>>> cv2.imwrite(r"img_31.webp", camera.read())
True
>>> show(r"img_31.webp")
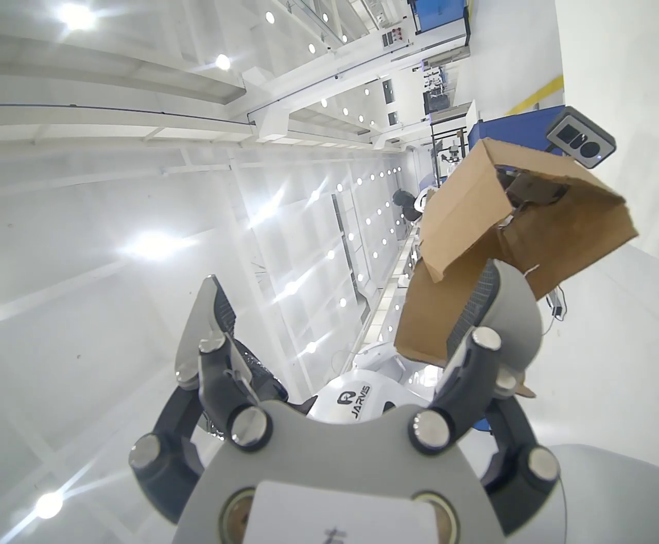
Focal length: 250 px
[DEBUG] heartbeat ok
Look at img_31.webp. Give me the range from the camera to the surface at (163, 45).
10.1 ft

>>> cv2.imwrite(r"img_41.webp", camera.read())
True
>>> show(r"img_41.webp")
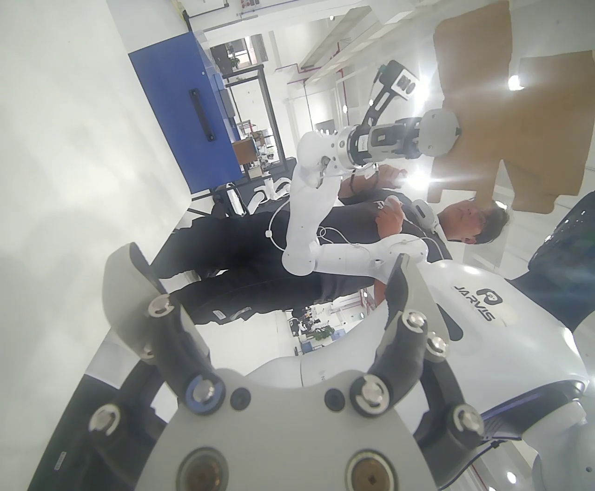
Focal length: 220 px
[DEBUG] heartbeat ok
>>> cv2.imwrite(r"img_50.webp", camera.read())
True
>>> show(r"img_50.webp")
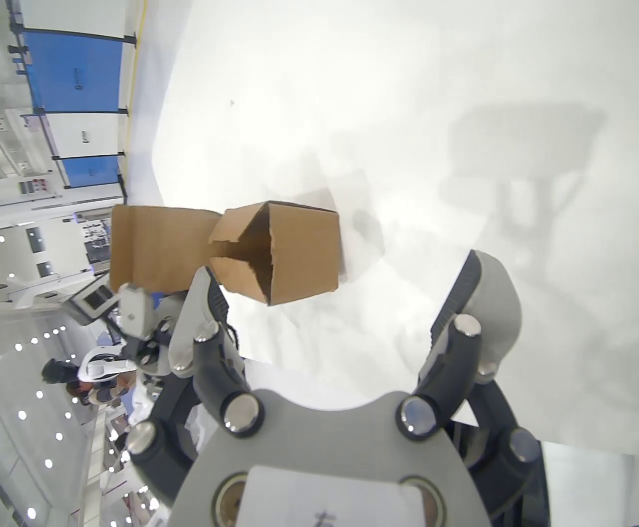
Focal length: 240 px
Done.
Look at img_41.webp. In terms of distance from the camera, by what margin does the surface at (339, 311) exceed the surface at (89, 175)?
20.2 ft

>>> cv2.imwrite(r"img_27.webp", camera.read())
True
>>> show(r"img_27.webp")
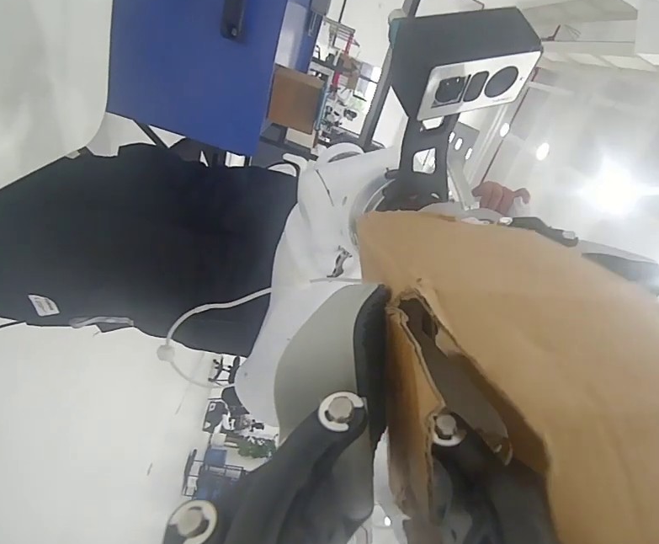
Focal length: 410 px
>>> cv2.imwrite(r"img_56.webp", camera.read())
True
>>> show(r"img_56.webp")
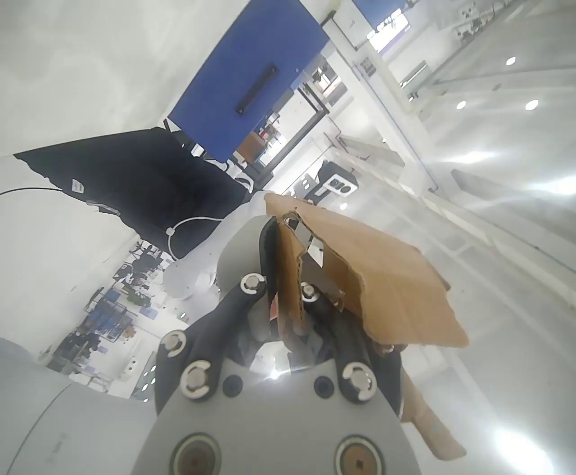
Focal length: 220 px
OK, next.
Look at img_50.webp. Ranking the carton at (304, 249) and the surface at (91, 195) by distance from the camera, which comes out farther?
the surface at (91, 195)

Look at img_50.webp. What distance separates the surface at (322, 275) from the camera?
0.7 ft

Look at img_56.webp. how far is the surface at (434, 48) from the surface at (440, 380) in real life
23.8 ft

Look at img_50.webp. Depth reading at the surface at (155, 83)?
8.5 ft

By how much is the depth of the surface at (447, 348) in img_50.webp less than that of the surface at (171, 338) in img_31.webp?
11.0 ft

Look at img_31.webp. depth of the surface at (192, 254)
12.3 ft

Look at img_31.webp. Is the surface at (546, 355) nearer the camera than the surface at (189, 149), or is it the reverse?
the surface at (546, 355)

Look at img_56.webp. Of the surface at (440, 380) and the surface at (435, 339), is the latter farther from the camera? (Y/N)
N

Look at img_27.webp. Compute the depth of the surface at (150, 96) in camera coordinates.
1.8 ft

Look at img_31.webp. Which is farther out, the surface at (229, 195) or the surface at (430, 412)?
the surface at (229, 195)

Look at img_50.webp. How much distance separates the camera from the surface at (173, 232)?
0.6 ft

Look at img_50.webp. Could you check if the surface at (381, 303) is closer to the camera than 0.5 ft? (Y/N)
N

